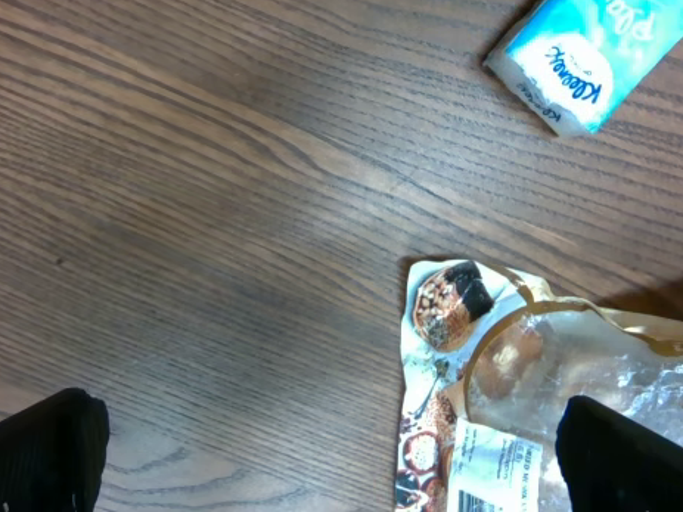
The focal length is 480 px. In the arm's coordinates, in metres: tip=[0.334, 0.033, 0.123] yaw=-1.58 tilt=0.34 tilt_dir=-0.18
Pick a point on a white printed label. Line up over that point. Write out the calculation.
White printed label: at (497, 459)
Spot straight below the gripper: (308, 286)
Gap right in the image ≈ 0.088 m
Gap up in the image ≈ -0.077 m
Image right, in the arm's axes = (cos(yaw), sin(yaw)) = (cos(-1.58), sin(-1.58)) = (-0.009, -1.000)
Image up, in the arm's axes = (-sin(yaw), cos(yaw)) = (1.000, -0.009)
Move = gap right × image right + gap up × image up = 0.088 × (-0.009, -1.000) + (-0.077) × (1.000, -0.009) = (-0.078, -0.087) m
Target = tip + move = (0.334, 0.033) + (-0.078, -0.087) = (0.256, -0.054) m
Length of the move = √((-0.078)² + (-0.087)²) = 0.117 m
Lined up before the move (within 0.02 m)? 0.117 ≥ 0.02, so no
